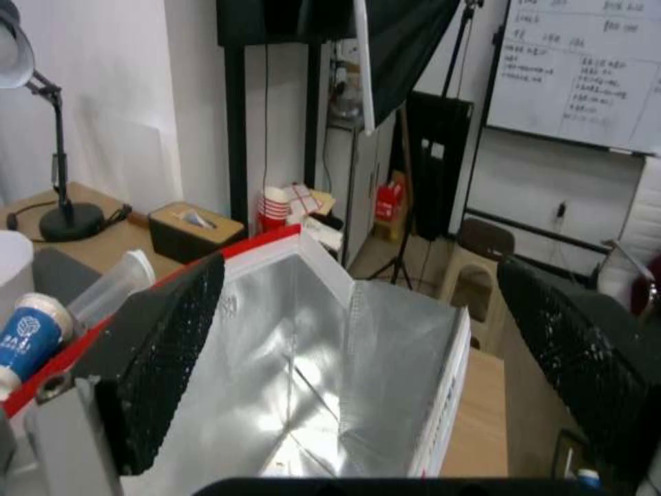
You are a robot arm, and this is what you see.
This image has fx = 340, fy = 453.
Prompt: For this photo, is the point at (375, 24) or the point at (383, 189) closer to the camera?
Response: point at (375, 24)

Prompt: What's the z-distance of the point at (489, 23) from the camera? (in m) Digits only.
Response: 2.14

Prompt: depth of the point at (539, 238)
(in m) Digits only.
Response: 2.52

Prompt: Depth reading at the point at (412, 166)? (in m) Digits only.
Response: 2.71

